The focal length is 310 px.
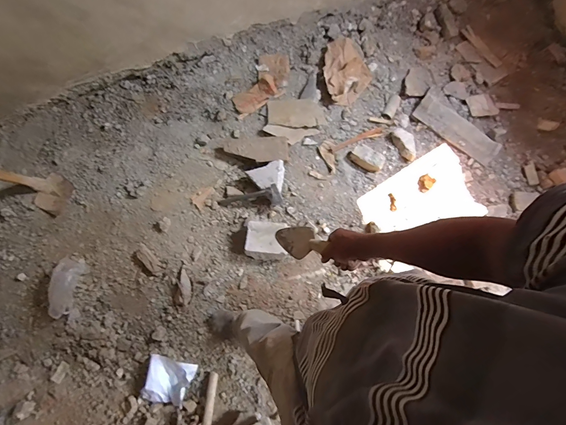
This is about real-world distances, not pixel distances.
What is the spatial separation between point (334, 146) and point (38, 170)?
130.9 centimetres

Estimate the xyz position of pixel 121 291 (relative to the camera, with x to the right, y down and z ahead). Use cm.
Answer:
(-65.9, 32.2, 127.2)

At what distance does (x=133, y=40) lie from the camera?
4.248ft

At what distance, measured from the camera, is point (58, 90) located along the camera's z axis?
1373 mm

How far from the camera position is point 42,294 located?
1.280m

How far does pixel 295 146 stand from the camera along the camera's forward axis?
1.373 m

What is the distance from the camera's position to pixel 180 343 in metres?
1.227

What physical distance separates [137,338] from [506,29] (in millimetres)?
2195

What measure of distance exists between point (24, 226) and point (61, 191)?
0.209 m

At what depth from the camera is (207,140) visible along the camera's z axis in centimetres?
139.5

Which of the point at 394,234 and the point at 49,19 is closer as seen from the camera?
the point at 394,234

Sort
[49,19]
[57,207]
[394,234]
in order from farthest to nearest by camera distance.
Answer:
[57,207]
[49,19]
[394,234]

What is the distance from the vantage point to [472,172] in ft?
4.552

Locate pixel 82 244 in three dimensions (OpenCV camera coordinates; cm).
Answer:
(-85.0, 13.5, 132.0)

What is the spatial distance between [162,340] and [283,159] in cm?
87.2

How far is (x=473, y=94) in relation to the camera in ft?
4.812

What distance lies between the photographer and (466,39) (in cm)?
152.4

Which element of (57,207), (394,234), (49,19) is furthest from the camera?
(57,207)

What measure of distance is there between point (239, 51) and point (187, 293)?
3.674ft

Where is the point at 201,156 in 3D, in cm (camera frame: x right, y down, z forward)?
(-36.1, -24.9, 138.3)

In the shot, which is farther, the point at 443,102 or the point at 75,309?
the point at 443,102

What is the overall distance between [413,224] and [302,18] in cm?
107.8

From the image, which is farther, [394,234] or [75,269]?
[75,269]
